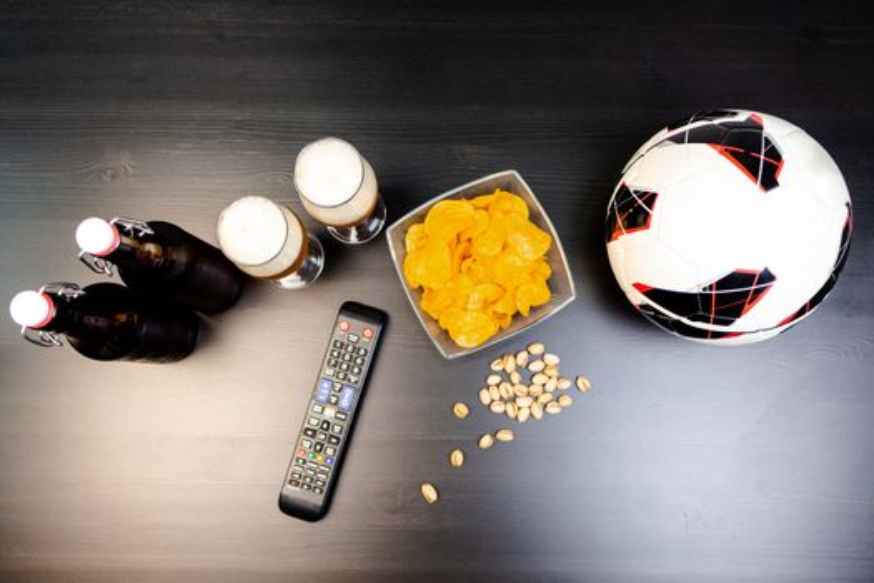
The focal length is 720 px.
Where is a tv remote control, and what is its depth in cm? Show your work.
Pixel: (332, 412)
Opposite edges: (298, 517), (365, 305)
Size in pixels = sqrt((365 - 298)^2 + (517 - 305)^2) = 222 px
Real size ≈ 21.8 cm
Distance = focal length * real size / size in pixels = 720 * 21.8 / 222 = 70.7 cm
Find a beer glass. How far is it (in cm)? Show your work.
Pixel: (270, 242)
Opposite edges: (222, 212), (318, 274)
Size in pixels = sqrt((318 - 222)^2 + (274 - 212)^2) = 114 px
Real size ≈ 10.2 cm
Distance = focal length * real size / size in pixels = 720 * 10.2 / 114 = 64.4 cm
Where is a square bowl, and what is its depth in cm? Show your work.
Pixel: (551, 257)
Opposite edges: (392, 259), (566, 264)
Size in pixels = sqrt((566 - 392)^2 + (264 - 259)^2) = 174 px
Real size ≈ 16.5 cm
Distance = focal length * real size / size in pixels = 720 * 16.5 / 174 = 68.3 cm
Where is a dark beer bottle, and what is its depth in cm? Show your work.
Pixel: (105, 322)
Opposite edges: (10, 307), (197, 337)
Size in pixels = sqrt((197 - 10)^2 + (337 - 307)^2) = 189 px
Real size ≈ 16.6 cm
Distance = focal length * real size / size in pixels = 720 * 16.6 / 189 = 63.2 cm
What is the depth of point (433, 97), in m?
0.75
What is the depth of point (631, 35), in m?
0.75
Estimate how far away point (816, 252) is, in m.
0.57
